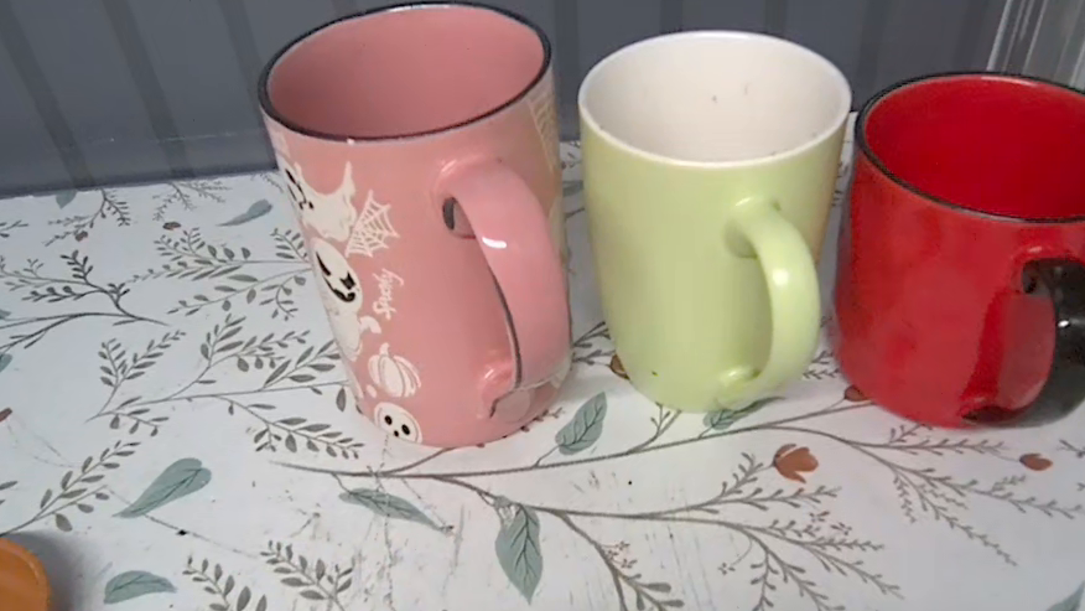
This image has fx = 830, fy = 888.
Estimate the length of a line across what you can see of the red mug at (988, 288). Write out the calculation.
True span: about 11.4 cm
Edges: (971, 424), (1015, 77)
Span in the image = sqrt((1015 - 971)^2 + (424 - 77)^2) = 350 px
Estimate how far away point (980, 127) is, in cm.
29.7
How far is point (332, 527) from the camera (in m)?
0.28
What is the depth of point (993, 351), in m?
0.26
